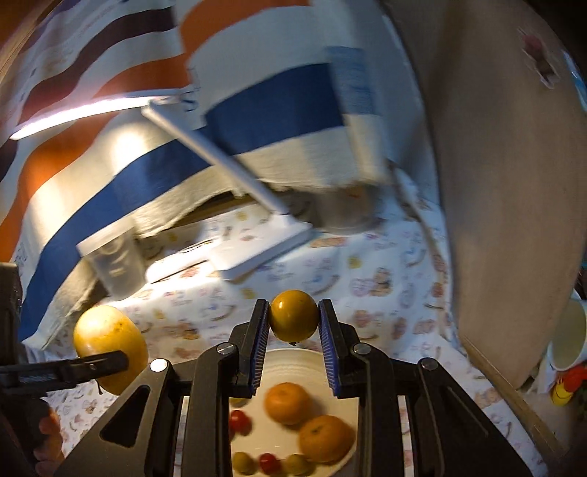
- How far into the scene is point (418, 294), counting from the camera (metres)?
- Approximately 0.28 metres
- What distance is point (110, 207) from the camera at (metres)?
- Approximately 0.28 metres
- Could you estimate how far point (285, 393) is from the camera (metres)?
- Approximately 0.19 metres
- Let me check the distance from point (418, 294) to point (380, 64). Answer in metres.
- Approximately 0.32 metres
